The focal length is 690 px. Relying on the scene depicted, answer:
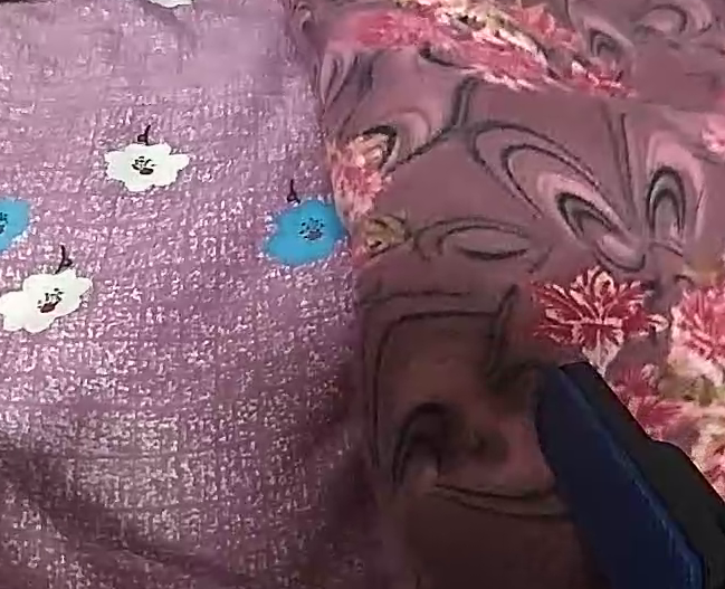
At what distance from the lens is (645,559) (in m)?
0.084

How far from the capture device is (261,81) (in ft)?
0.712

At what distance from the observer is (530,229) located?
12.7 centimetres

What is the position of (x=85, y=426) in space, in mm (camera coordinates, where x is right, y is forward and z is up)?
(-58, 140, -30)

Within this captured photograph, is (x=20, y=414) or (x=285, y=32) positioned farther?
(x=285, y=32)

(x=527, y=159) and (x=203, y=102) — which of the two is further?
(x=203, y=102)

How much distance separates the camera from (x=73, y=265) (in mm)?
165

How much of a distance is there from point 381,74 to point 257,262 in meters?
0.056

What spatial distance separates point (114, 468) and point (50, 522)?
20mm

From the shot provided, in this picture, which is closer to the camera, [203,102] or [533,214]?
[533,214]

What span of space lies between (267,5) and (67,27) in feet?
0.251

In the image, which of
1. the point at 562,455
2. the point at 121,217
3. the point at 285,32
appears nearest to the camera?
the point at 562,455

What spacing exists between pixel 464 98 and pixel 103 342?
3.84 inches

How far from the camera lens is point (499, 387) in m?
0.114

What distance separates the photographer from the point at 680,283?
12.8 cm

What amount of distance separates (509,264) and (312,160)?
8.7cm

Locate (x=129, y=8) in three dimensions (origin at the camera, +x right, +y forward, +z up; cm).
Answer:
(-8.6, 23.2, 10.6)

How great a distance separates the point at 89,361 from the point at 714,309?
0.134 metres

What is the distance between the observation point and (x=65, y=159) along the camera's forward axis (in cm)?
18.7

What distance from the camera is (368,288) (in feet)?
0.428

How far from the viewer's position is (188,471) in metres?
0.137

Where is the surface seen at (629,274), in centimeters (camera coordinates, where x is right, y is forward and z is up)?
(5.2, 12.7, 0.2)

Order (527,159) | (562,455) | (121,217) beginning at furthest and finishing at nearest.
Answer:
(121,217)
(527,159)
(562,455)
